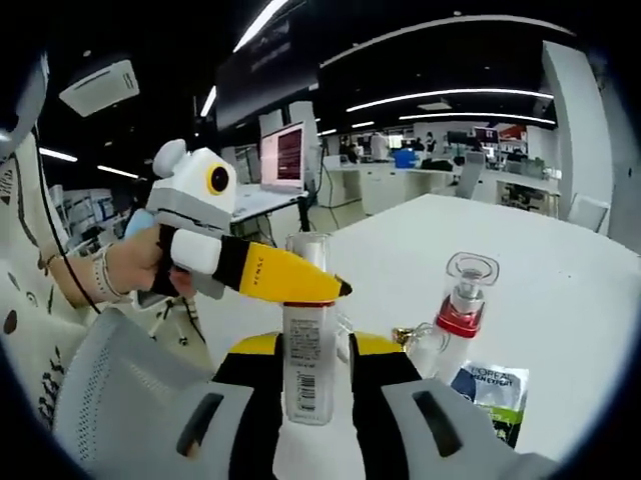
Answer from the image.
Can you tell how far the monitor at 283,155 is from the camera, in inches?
27.6
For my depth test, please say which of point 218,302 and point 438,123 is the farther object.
point 438,123
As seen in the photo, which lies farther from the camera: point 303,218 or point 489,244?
point 303,218
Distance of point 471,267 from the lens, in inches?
4.5
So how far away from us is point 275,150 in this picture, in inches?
29.2
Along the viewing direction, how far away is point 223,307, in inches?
15.0
